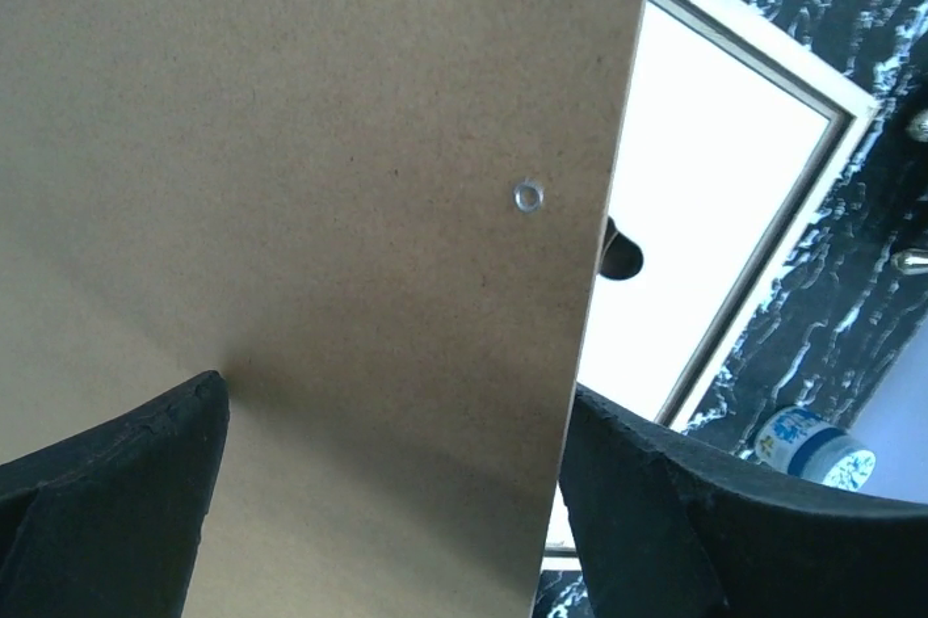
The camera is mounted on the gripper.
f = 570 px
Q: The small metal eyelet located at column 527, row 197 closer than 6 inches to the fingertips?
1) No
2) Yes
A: 2
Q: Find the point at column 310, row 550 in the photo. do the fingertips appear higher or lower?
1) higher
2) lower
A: 1
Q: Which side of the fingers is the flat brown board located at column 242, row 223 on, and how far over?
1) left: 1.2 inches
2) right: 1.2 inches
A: 1
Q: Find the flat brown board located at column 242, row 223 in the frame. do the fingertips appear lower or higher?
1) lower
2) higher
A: 1
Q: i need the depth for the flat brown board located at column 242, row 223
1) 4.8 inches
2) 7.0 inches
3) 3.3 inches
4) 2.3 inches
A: 1
